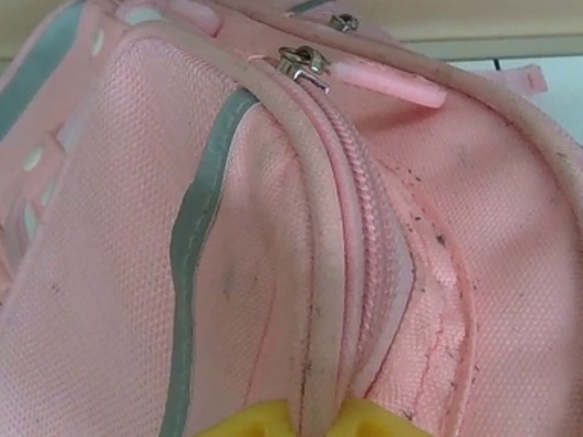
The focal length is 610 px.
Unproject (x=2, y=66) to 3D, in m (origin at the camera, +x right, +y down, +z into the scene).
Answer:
(-0.225, -0.118, 0.472)

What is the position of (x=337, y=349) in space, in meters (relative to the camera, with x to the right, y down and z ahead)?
(0.007, 0.020, 0.092)

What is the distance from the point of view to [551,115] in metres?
0.447

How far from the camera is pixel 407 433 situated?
0.079m

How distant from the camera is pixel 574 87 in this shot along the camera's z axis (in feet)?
1.502

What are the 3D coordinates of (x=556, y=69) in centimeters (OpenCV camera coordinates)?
(20.7, -11.6, 46.6)

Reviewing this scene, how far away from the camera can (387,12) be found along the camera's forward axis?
460 mm

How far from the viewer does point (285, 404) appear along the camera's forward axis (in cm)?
8.9

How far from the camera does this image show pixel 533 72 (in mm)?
464

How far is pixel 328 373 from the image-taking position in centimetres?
9.0

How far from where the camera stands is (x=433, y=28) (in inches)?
18.67

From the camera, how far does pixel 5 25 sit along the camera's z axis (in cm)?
45.4
